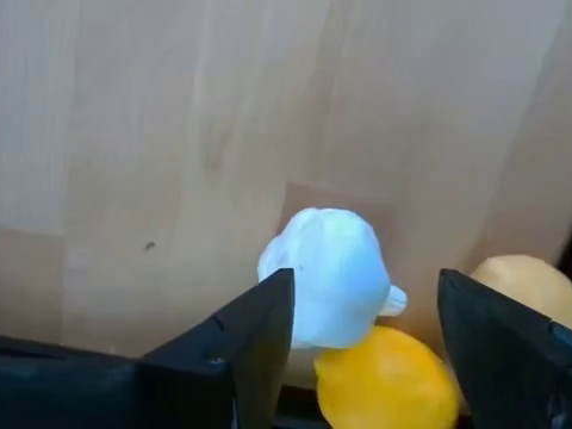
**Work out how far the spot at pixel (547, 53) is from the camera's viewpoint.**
Estimated at 16.1 cm.

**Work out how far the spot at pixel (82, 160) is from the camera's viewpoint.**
Estimated at 17.9 cm.

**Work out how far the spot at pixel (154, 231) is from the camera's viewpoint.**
Estimated at 19.1 cm.

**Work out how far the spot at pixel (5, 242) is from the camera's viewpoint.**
Estimated at 19.4 cm.

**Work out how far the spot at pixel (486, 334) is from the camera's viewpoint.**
Estimated at 6.5 cm.

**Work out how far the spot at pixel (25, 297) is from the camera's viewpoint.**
Estimated at 20.4 cm.

